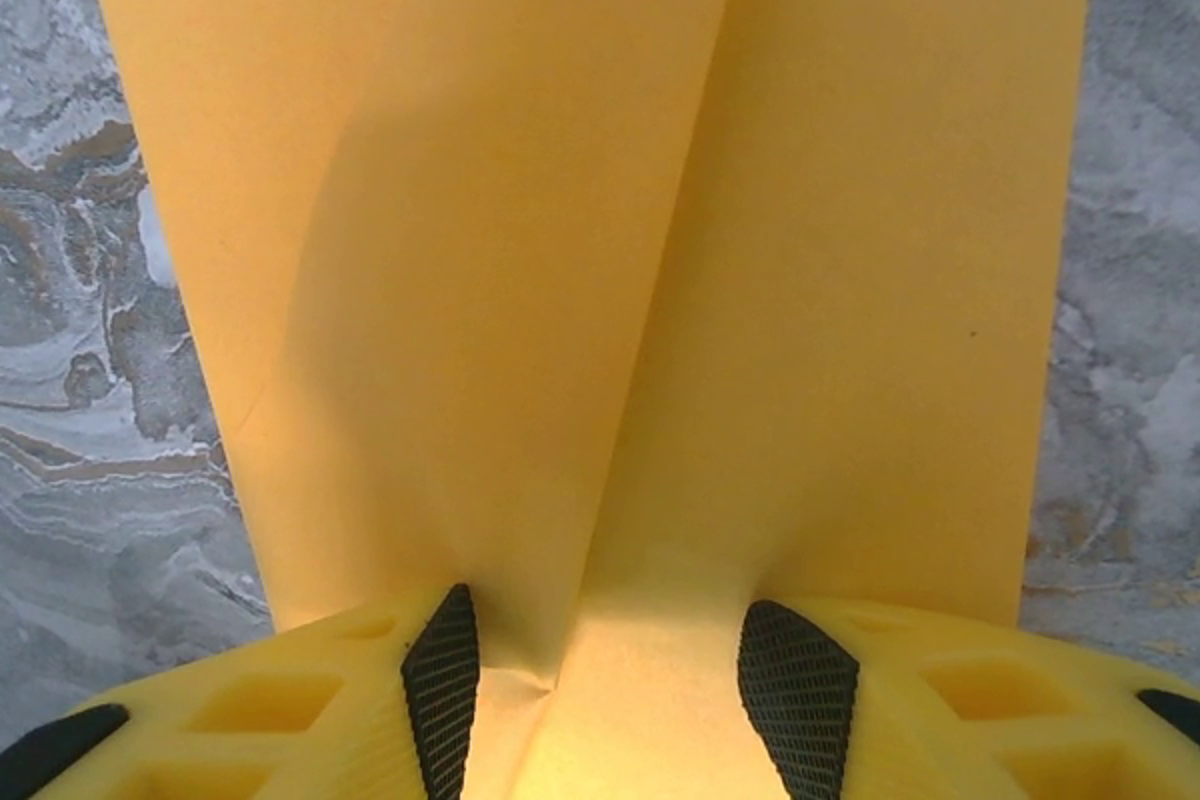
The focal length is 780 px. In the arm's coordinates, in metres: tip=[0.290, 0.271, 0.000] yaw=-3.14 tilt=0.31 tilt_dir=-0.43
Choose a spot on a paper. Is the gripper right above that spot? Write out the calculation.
Paper: at (613, 201)
Where the gripper would land: (631, 616)
Gap right in the picture ~ 0.000 m
Gap up in the picture ~ 0.050 m
Picture right, in the arm's axes = (cos(yaw), sin(yaw)) = (cos(-3.14), sin(-3.14)) = (-1.000, -0.002)
Picture up, in the arm's axes = (-sin(yaw), cos(yaw)) = (0.002, -1.000)
Move = gap right * picture right + gap up * picture up = 0.000 * (-1.000, -0.002) + 0.050 * (0.002, -1.000) = (0.000, -0.050) m
Goal = tip + move = (0.290, 0.271) + (0.000, -0.050) = (0.290, 0.221) m
Distance to move = sqrt(0.000**2 + (-0.050)**2) = 0.050 m
Lined up (within 0.02 m)? 0.050 >= 0.02, so no
